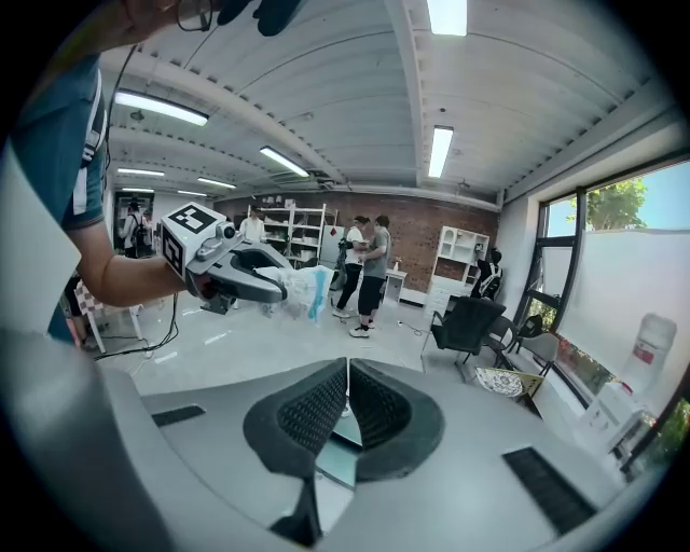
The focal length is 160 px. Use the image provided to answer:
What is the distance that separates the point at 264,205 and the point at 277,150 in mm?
2548

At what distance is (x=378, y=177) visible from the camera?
4.220 meters

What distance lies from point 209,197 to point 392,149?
8316 millimetres

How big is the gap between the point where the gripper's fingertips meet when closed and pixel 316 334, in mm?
2586

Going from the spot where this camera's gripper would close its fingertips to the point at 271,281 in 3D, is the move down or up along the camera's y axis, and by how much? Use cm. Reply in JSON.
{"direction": "up", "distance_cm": 4.8}

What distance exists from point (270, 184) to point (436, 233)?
6.010 m

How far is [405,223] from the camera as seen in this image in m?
4.326

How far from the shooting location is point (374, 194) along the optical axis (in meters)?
4.495

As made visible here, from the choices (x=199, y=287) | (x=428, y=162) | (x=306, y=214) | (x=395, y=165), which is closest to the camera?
(x=199, y=287)

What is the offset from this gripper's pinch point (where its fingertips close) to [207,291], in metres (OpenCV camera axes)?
(-0.172, -0.035, 0.066)

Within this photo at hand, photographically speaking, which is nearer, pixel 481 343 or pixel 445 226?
pixel 481 343

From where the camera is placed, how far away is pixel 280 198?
16.436ft

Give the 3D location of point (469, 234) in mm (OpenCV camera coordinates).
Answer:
(3231, -1133, 3615)

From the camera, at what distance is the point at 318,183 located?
451.1 centimetres

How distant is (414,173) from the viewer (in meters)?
3.552

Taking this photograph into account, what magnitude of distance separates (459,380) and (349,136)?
4421 millimetres

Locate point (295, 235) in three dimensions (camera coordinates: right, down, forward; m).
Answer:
(-1.674, -1.396, 5.188)

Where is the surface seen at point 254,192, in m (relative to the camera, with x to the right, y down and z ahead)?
(-3.788, -3.534, 5.795)

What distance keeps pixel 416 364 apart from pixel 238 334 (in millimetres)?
2604

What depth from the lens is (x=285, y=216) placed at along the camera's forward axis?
5276 mm

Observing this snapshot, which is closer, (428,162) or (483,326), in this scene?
(483,326)

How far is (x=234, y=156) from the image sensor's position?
341.4cm

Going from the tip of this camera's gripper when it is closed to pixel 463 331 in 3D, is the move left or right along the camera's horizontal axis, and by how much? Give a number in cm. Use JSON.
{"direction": "right", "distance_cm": 128.6}

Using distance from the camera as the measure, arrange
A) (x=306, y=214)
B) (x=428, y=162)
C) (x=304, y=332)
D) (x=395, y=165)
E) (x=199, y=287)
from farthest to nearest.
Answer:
(x=306, y=214)
(x=395, y=165)
(x=428, y=162)
(x=304, y=332)
(x=199, y=287)

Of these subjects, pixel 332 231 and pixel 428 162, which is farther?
pixel 332 231

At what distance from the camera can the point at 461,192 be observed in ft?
12.056

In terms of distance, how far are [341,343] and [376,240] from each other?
161.2cm
